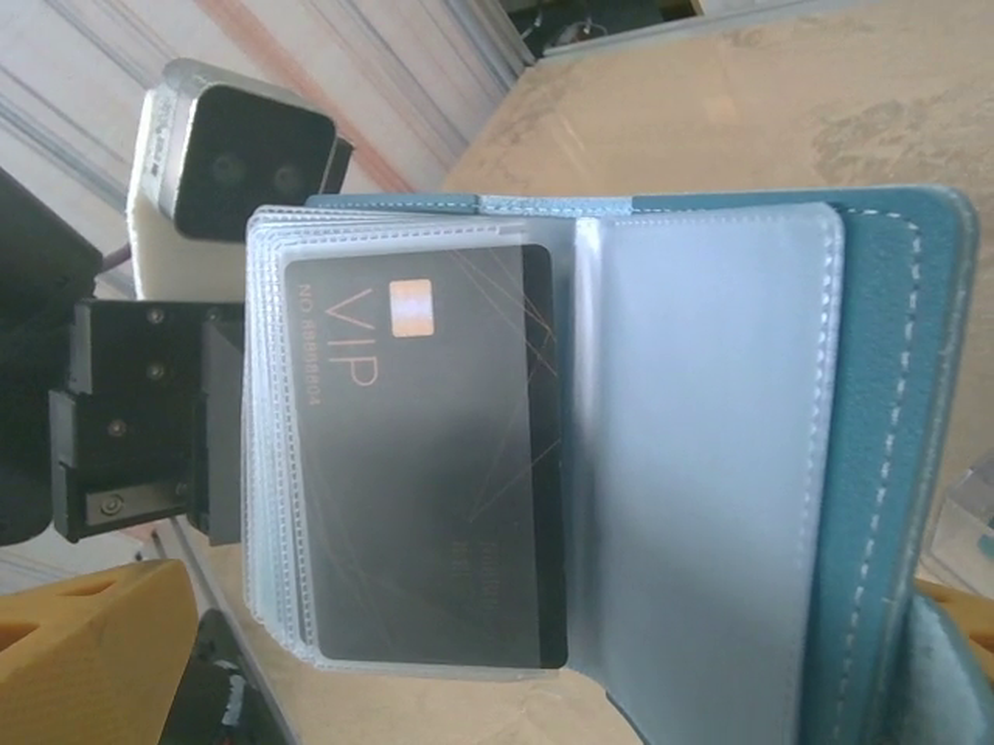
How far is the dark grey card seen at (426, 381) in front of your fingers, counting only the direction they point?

2.4 cm in the pointing direction.

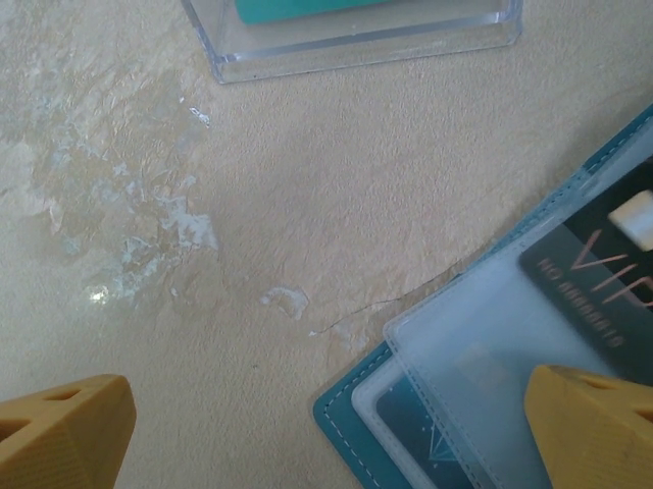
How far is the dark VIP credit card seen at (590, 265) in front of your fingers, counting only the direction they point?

2.0 cm in the pointing direction.

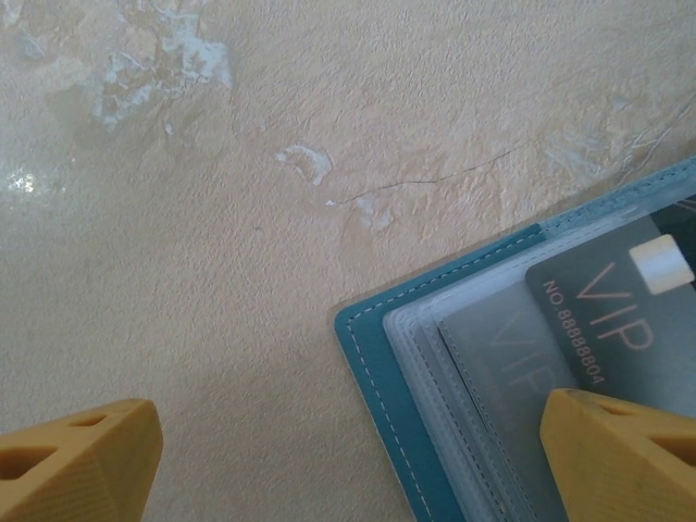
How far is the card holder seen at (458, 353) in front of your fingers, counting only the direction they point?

1.4 cm in the pointing direction.

